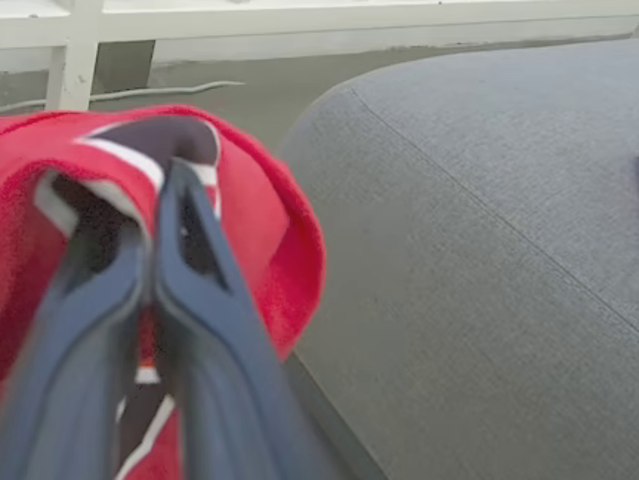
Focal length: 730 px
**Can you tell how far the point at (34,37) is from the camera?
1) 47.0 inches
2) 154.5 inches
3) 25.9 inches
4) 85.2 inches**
3

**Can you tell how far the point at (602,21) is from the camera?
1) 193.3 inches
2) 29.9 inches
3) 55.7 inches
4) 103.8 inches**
3

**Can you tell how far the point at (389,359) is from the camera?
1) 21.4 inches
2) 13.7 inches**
1

